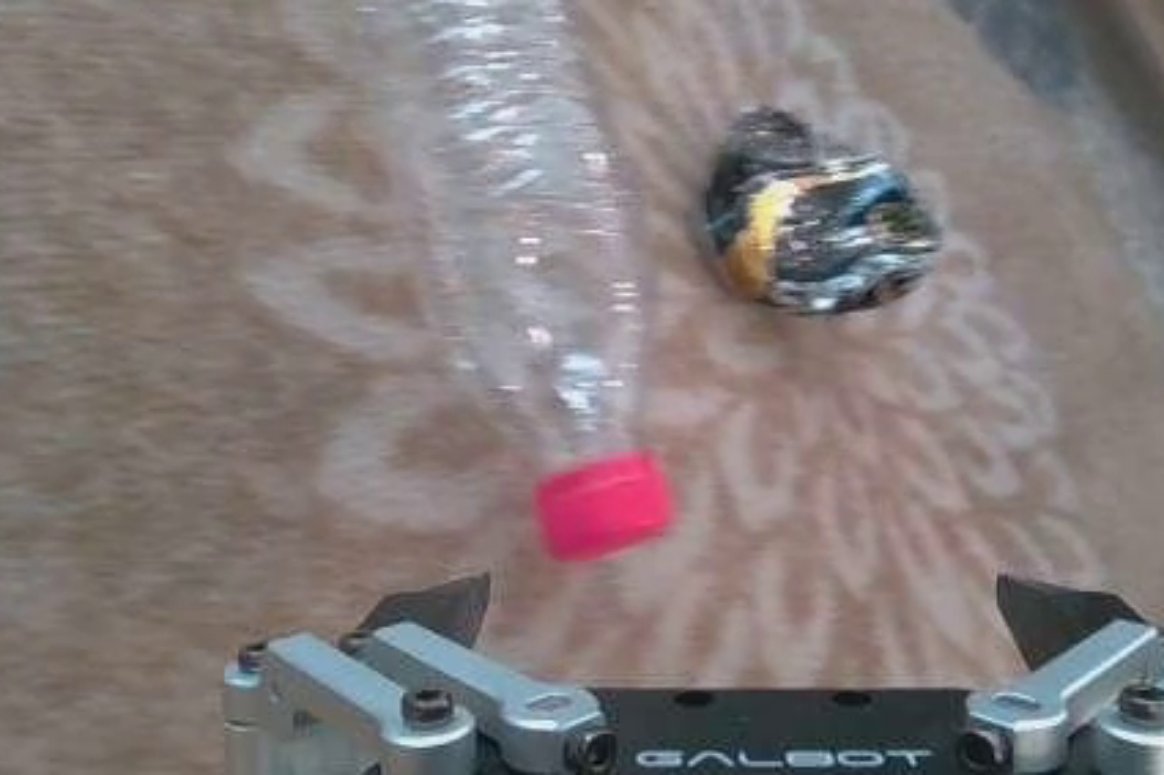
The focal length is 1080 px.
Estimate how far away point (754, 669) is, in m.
0.32
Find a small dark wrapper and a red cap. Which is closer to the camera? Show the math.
Small dark wrapper: at (814, 223), depth ≈ 40.0 cm
Red cap: at (603, 502), depth ≈ 24.4 cm
Comparison: 24.4 < 40.0
Closer: red cap
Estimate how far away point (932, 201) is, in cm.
58.4
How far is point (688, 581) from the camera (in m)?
0.31
